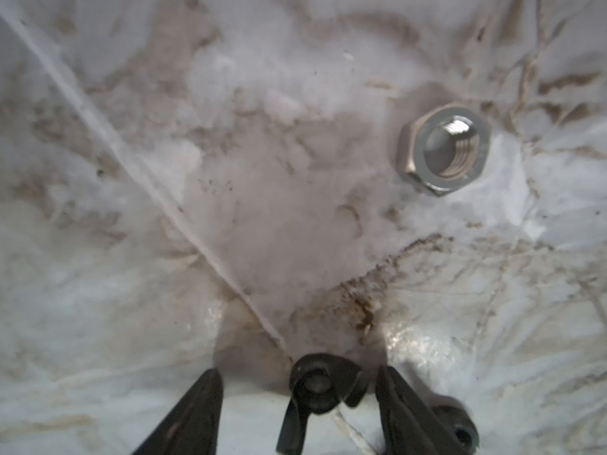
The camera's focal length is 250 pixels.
Query: Give me the depth of the spot at (492, 298). Answer in millimeters. Tell me briefly.
Result: The camera is 89mm from the spot at (492, 298).
Query: Is it more than 200mm from the camera to the spot at (451, 400)? Reply YES or NO.
Result: NO
Query: Tell me the distance from the viewpoint to the black wing nut at pixel (320, 388). Answer in millimeters. Tell me briefly.
Result: Estimated at 89mm.
Query: What's the length of the vector from the black wing nut at pixel (320, 388) to the spot at (492, 298)? Answer in millimeters. Tell me briefly.
Result: About 67mm, straight-line.
